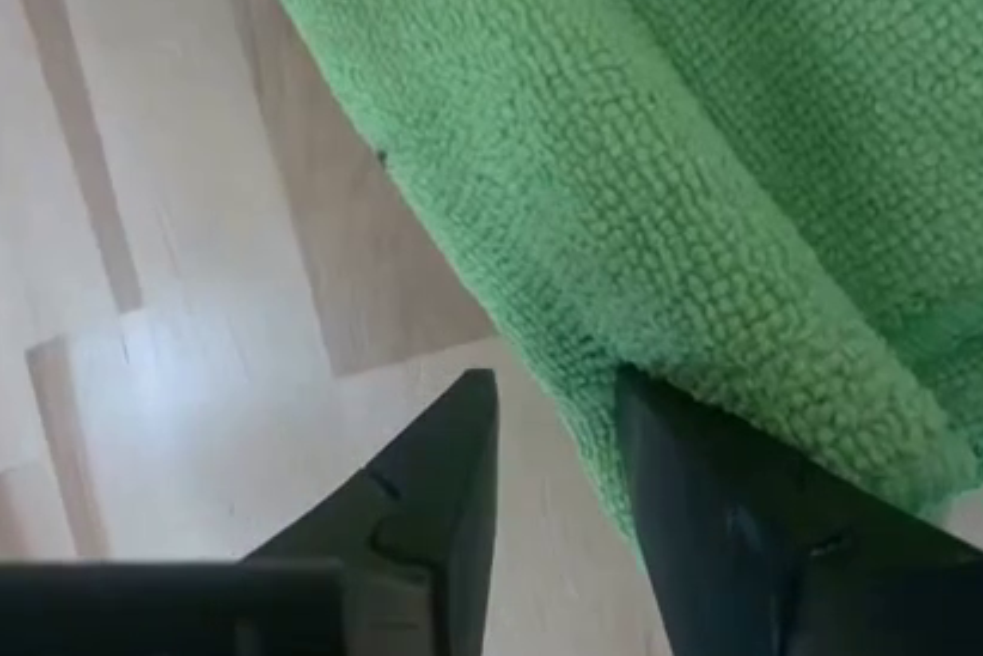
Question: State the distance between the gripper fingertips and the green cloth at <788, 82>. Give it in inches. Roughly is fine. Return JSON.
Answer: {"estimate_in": 2}

